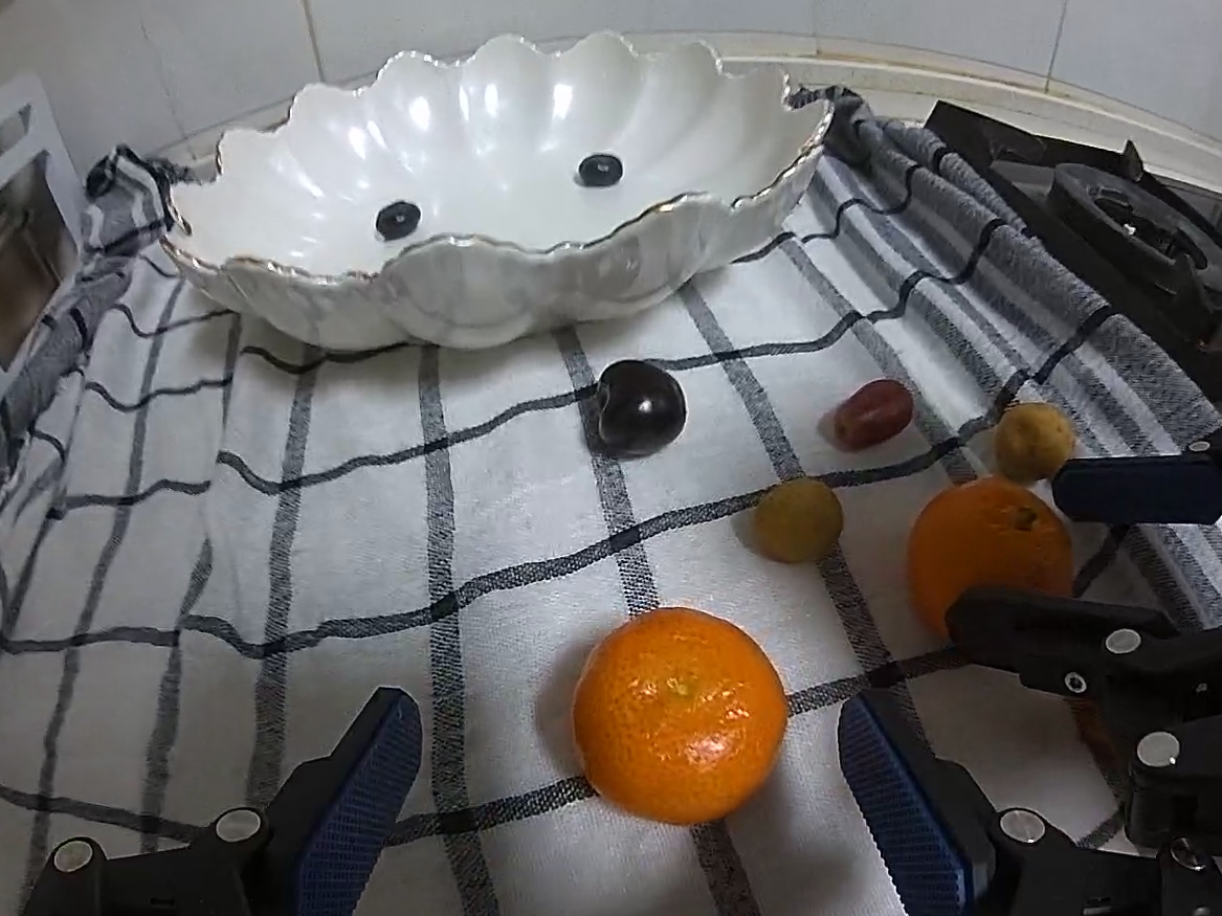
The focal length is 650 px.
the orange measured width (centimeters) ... 4.2
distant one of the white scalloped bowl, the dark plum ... white scalloped bowl
